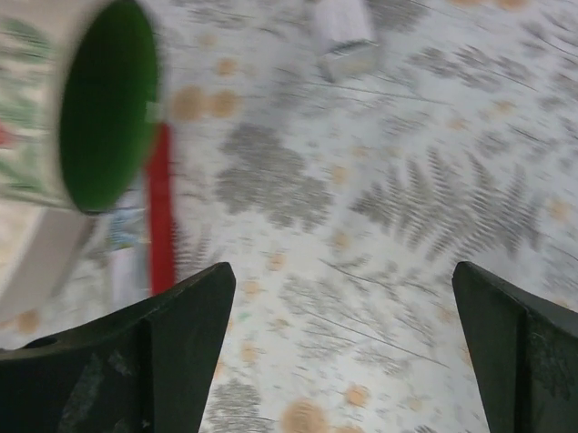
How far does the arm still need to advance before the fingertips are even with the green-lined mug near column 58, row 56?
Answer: 49 mm
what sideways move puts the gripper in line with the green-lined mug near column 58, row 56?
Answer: 98 mm to the left
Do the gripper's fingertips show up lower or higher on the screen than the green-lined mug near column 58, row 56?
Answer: lower
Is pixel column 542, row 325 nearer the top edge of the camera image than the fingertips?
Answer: no
